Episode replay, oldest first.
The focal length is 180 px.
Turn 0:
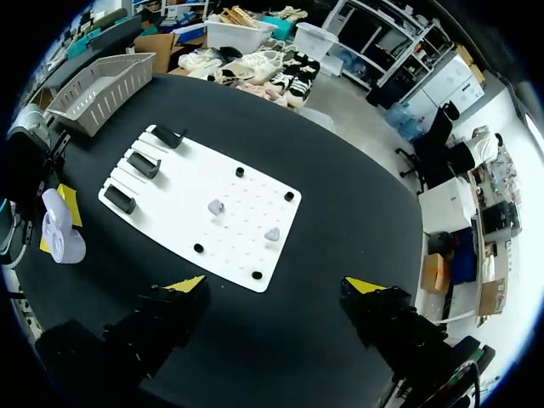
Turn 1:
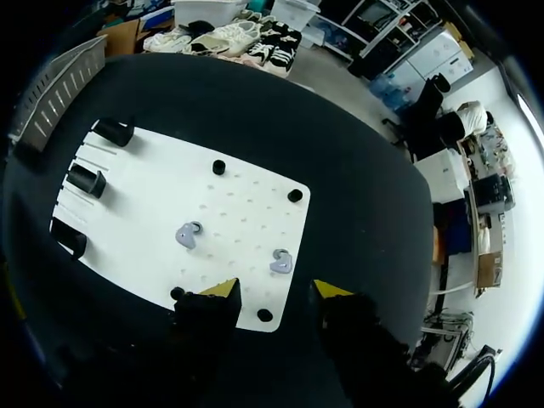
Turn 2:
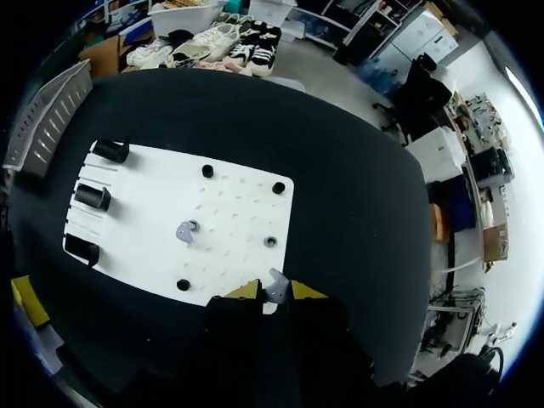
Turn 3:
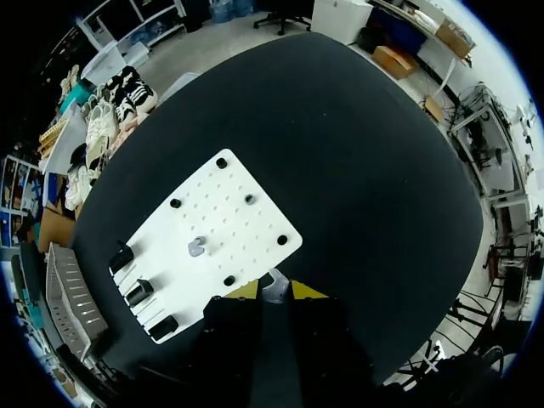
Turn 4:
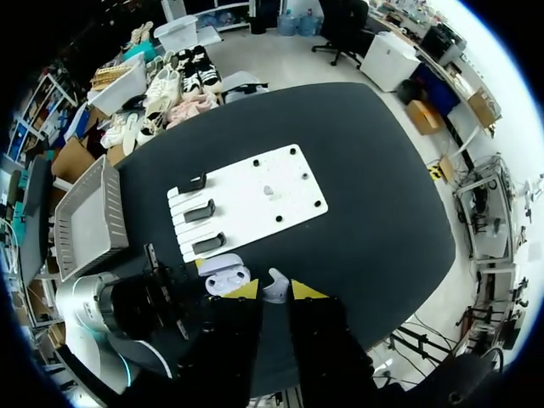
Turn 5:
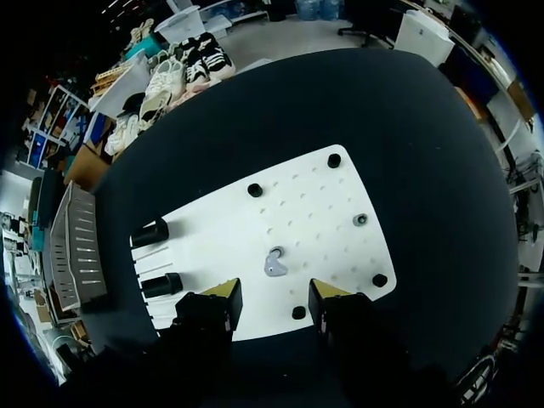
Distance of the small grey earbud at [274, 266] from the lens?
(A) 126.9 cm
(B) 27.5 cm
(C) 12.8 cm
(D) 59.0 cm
(C) 12.8 cm
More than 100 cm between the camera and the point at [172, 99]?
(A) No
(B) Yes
(A) No
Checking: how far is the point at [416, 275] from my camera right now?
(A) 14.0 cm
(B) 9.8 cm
(A) 14.0 cm
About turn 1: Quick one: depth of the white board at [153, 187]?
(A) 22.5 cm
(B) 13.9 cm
(B) 13.9 cm
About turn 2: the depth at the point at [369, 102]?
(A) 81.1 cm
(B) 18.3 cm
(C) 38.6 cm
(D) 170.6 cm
(D) 170.6 cm
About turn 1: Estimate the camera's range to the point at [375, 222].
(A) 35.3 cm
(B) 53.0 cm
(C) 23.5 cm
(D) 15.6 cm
(C) 23.5 cm
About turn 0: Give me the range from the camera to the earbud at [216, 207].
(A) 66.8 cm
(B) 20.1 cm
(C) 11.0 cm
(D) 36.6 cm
(B) 20.1 cm
